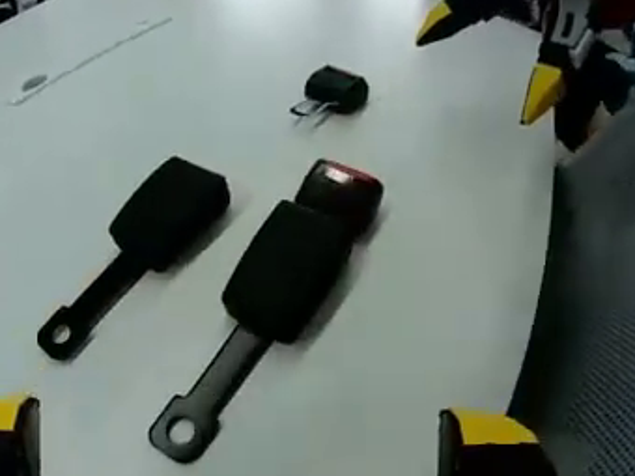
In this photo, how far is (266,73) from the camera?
0.398 meters

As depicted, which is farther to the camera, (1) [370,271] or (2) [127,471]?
(1) [370,271]

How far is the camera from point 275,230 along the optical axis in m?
0.224

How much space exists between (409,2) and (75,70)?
22.41 inches

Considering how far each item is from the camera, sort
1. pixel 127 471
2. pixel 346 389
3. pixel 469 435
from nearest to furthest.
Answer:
pixel 469 435 → pixel 127 471 → pixel 346 389

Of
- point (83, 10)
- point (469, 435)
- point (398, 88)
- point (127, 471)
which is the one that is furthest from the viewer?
point (83, 10)

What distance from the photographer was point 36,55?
442 millimetres

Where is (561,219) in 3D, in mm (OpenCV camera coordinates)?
(219, -13, 306)

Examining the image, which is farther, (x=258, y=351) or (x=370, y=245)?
(x=370, y=245)

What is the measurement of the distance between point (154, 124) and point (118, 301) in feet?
0.607

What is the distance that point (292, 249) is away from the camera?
0.219m

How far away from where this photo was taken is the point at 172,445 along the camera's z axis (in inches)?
6.77

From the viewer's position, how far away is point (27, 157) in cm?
29.3

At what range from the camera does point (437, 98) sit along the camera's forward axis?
0.396 m

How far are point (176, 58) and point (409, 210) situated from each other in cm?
32.7

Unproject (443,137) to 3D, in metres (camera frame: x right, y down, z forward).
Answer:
(0.120, -0.091, 0.350)

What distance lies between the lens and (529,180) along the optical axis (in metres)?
0.327

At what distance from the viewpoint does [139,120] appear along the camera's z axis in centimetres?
33.4

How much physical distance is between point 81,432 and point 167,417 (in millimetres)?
51

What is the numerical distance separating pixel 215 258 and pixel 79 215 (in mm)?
116

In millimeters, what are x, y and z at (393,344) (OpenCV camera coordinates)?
(45, 61, 223)

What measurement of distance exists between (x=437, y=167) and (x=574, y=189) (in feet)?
0.469

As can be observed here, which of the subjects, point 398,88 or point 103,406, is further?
point 398,88
